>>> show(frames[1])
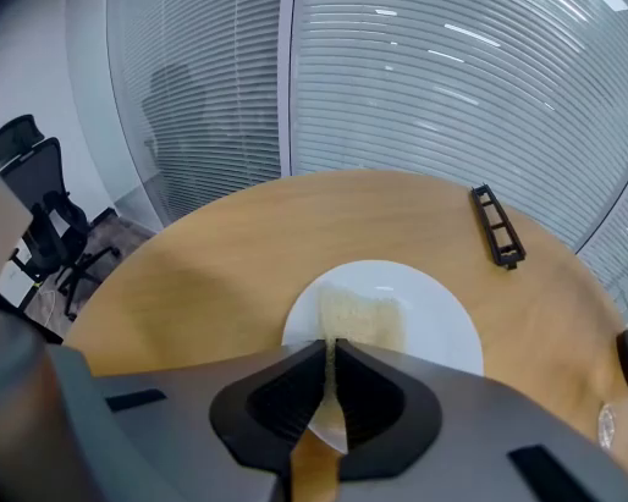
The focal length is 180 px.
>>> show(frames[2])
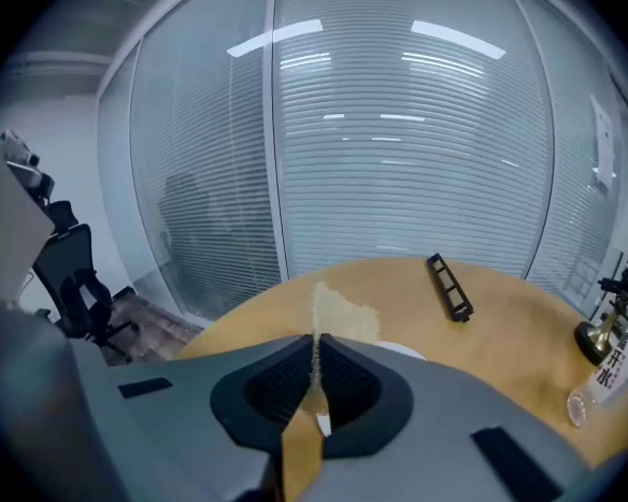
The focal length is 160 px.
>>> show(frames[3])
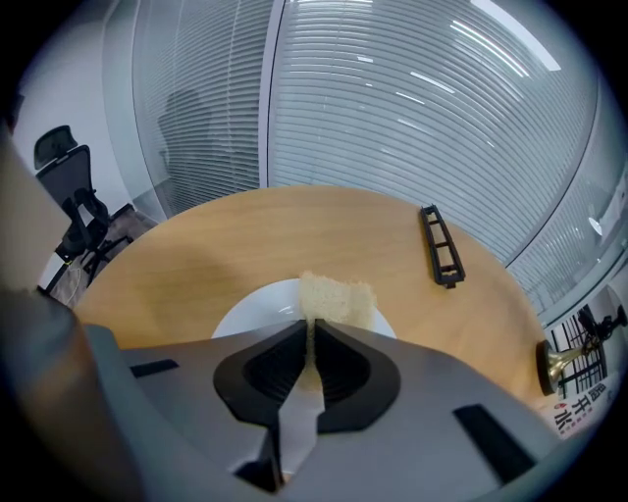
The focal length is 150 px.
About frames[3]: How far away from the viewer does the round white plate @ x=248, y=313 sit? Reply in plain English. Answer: The round white plate @ x=248, y=313 is at a depth of 4.3 in.
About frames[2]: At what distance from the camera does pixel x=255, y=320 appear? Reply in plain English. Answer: The camera sees pixel x=255, y=320 at a depth of 10.8 in.
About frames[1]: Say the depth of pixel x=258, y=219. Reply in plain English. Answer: The z-distance from the camera to pixel x=258, y=219 is 9.2 in.
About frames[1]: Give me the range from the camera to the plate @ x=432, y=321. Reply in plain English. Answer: The camera is separated from the plate @ x=432, y=321 by 5.0 in.
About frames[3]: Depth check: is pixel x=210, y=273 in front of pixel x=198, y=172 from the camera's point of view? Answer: yep
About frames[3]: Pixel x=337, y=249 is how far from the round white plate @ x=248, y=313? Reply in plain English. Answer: The actual distance between the round white plate @ x=248, y=313 and pixel x=337, y=249 is close to 5.1 in.
